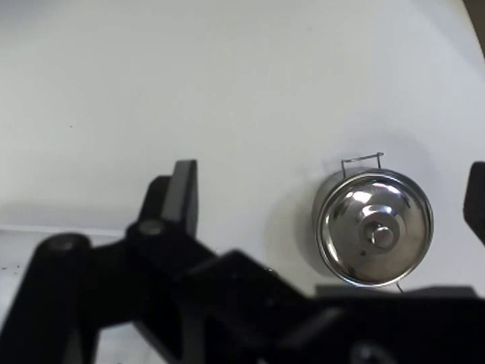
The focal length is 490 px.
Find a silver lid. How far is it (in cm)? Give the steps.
Location: (375, 217)
Edge pixels: (316, 227), (432, 227)
Size in pixels = 432 - 316 = 116 px
Real size ~ 9.6 cm
Depth = focal length * real size / size in pixels = 490 * 9.6 / 116 = 40.6 cm
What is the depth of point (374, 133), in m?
0.439
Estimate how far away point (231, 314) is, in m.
0.085
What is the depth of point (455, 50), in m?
0.434
